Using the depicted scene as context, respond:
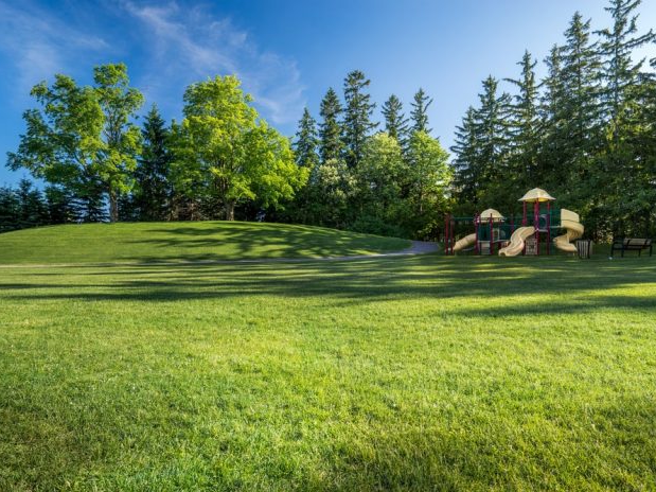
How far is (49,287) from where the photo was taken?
8323 mm

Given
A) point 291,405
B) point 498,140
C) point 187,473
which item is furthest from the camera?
point 498,140

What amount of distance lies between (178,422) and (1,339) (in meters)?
3.32

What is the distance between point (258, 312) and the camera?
549 cm

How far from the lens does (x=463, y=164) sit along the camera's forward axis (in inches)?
1591

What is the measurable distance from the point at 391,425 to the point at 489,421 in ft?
1.99

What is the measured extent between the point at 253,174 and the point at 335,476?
3497 cm

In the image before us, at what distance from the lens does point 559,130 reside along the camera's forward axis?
28142 mm

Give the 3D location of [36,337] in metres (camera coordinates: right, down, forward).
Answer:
(-3.45, 1.08, 4.12)

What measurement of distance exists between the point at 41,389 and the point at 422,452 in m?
2.83

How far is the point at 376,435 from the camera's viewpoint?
2.12 meters

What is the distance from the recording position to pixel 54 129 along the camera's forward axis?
1271 inches

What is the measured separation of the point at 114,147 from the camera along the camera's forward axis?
34.2 metres

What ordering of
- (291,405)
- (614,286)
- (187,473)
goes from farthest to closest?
(614,286) → (291,405) → (187,473)

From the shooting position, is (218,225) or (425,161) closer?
(218,225)

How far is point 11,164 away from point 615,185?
47736 millimetres

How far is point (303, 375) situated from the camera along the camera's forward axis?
2.99 metres

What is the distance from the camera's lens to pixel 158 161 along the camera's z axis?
45.2 m

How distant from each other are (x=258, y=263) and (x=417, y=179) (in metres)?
30.8

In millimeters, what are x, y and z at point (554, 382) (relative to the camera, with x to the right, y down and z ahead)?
(1731, 1042, 2822)

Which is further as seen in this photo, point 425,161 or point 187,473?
point 425,161

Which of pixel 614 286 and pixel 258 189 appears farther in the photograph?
pixel 258 189

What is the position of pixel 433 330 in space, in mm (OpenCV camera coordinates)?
(1255, 1002, 4336)
